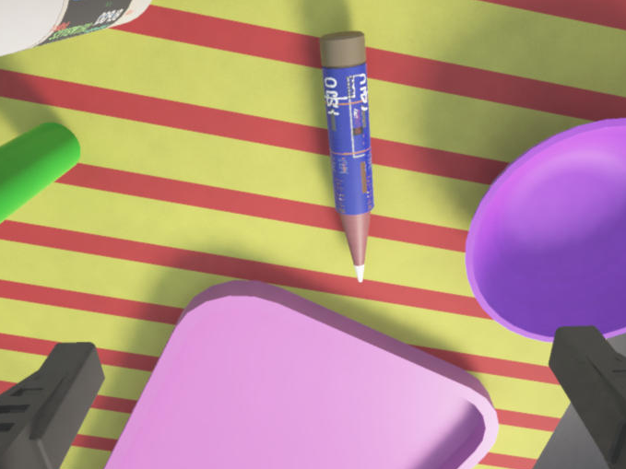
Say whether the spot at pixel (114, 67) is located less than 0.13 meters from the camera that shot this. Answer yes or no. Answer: No.
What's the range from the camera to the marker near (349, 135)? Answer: About 205 millimeters.
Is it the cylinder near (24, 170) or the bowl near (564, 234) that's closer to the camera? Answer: The cylinder.
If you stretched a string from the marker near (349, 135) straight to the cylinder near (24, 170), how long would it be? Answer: About 125 millimeters.
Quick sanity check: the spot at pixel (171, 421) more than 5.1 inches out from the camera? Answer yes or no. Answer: Yes.
